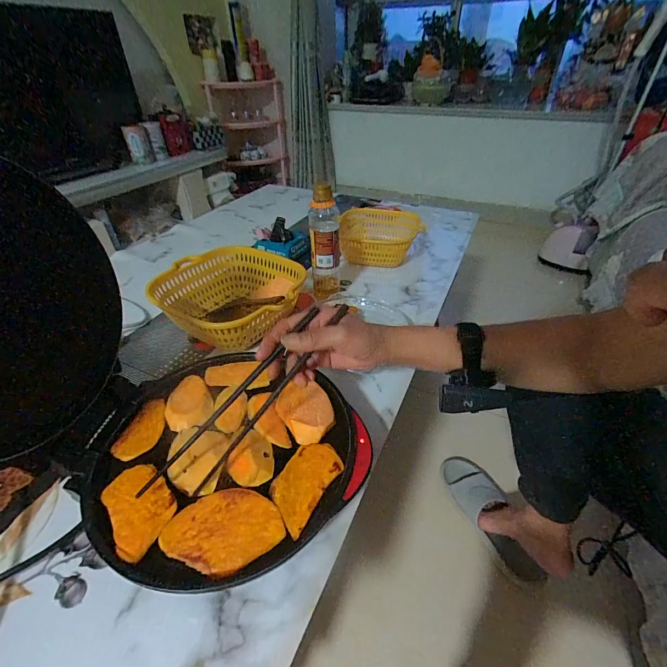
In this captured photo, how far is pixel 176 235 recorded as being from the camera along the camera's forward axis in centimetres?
101.2

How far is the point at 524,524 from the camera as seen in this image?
0.682 meters

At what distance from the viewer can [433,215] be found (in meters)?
1.109

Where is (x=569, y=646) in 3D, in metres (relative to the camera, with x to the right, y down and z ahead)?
(0.418, 0.555, 0.606)

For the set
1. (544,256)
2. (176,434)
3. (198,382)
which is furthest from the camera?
(544,256)

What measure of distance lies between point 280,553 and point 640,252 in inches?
58.15

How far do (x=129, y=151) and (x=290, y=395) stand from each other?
213.6 cm

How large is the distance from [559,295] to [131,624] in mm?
2164

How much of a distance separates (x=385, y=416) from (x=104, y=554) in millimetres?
336

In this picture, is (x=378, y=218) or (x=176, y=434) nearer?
(x=176, y=434)

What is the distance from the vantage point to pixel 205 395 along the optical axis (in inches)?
17.65

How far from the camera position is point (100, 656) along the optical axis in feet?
0.941

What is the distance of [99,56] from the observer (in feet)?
5.182

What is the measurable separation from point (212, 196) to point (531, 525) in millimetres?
2504

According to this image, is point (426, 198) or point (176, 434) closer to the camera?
point (176, 434)

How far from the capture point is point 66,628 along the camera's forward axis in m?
0.301

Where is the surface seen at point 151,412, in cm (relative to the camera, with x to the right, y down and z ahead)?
(-22.4, 9.8, 42.1)

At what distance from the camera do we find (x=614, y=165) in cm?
158.4

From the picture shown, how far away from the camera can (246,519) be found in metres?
0.319

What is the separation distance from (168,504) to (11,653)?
0.160m

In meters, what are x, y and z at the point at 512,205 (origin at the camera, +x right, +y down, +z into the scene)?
(1.229, -0.879, 2.348)

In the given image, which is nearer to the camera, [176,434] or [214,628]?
[214,628]

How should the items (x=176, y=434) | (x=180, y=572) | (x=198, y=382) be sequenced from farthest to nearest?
(x=198, y=382) > (x=176, y=434) > (x=180, y=572)
